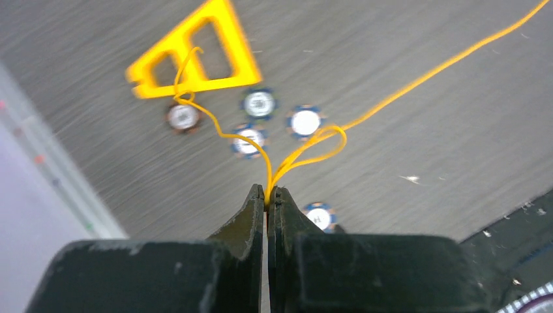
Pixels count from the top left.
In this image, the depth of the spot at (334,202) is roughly 328 mm.
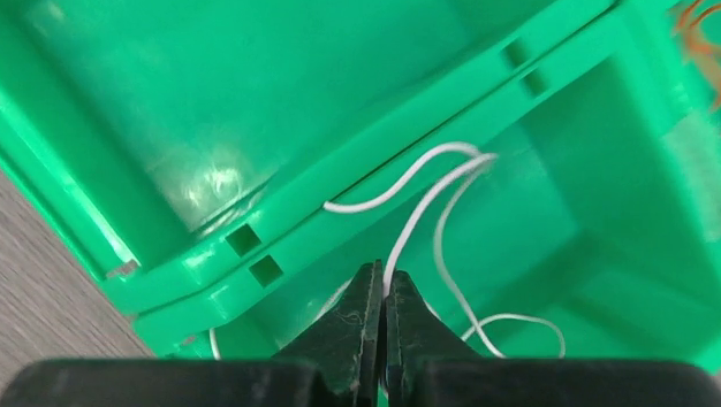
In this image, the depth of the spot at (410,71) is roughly 208 mm.
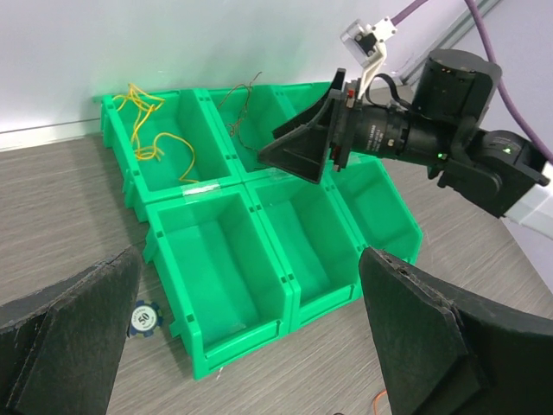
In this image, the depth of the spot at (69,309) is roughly 88 mm.
